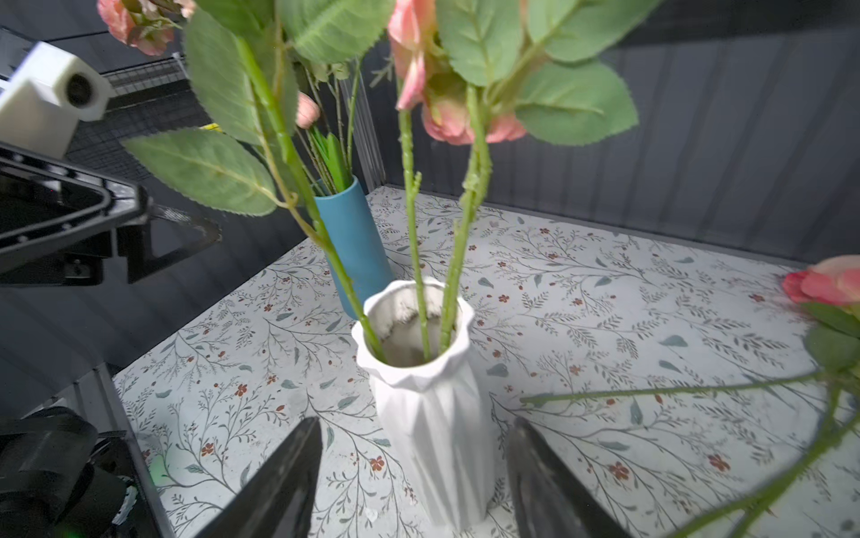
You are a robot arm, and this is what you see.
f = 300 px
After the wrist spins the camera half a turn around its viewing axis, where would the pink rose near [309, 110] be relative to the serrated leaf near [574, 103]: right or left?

Right.

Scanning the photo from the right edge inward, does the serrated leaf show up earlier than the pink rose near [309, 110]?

Yes.

